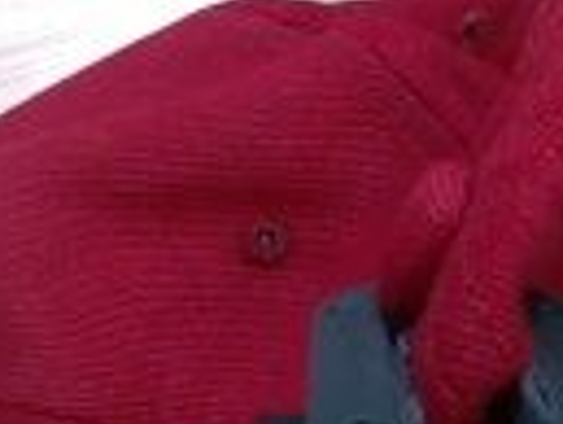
The distance between the camera and pixel x=137, y=299 comes out to 5.3 in.
Of pixel x=377, y=198 and pixel x=50, y=54, the more distant from the viewpoint is pixel x=50, y=54.
Seen from the camera, pixel x=355, y=225 lies at a depth of 5.4 in.
In this image, the depth of pixel x=98, y=185 is roughly 5.5 in.
